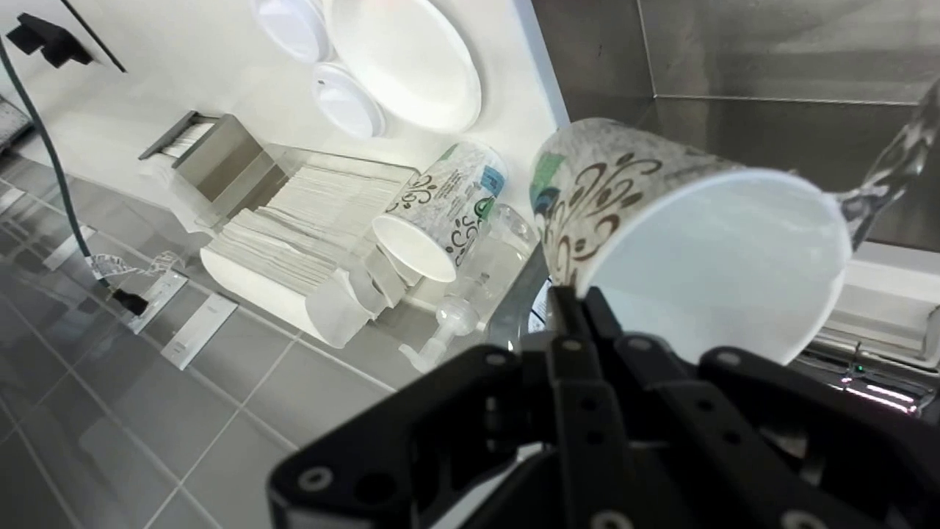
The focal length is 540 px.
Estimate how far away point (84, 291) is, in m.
0.977
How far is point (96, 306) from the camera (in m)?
0.925
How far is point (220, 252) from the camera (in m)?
0.645
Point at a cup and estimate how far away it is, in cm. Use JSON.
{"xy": [426, 226], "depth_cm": 43.7}
